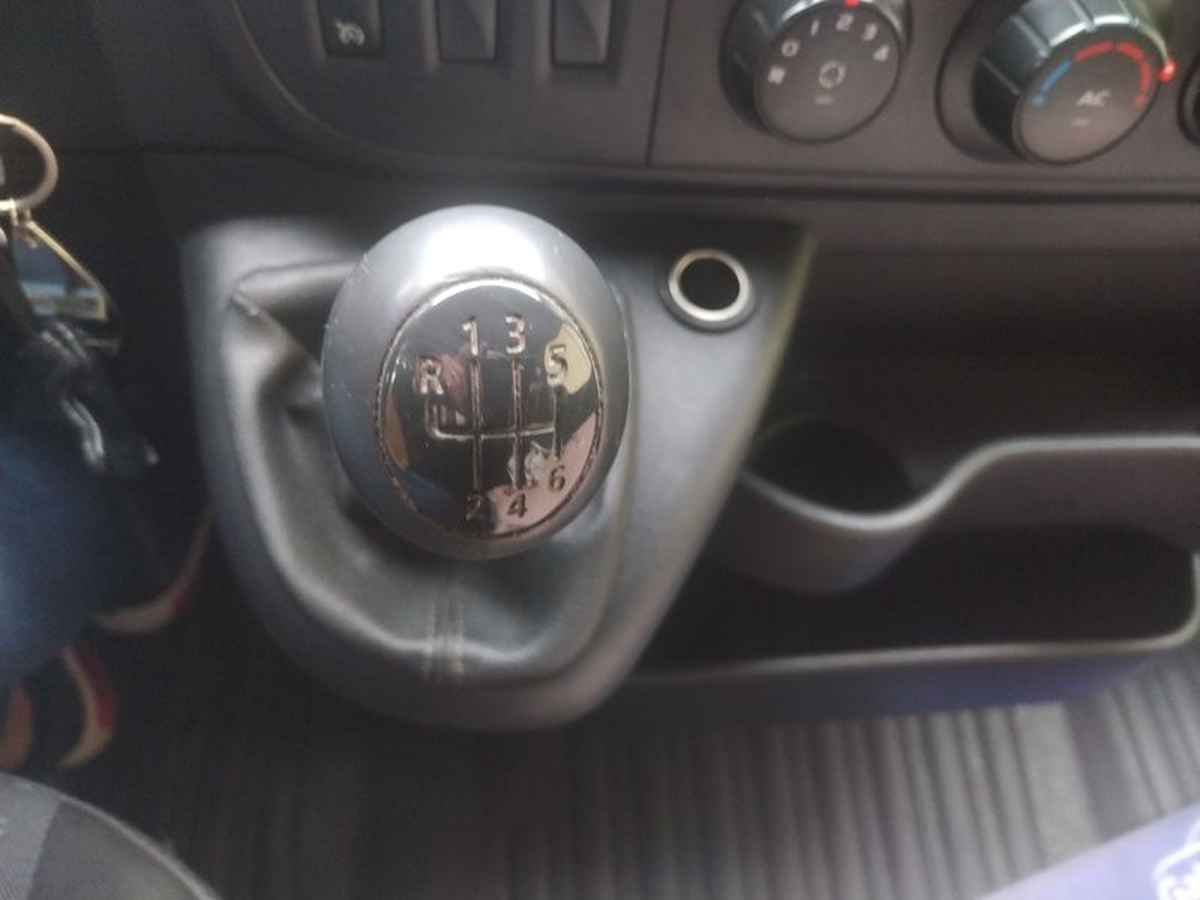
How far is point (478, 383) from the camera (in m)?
0.144
